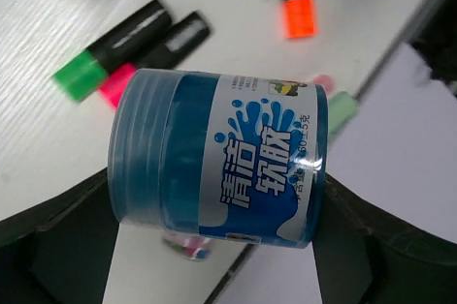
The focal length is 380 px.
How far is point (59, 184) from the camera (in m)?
0.308
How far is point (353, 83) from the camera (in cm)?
37.3
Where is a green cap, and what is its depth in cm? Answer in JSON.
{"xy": [81, 76], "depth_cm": 29.0}
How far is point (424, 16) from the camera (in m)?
0.385
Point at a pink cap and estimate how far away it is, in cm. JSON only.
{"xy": [112, 91], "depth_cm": 30.0}
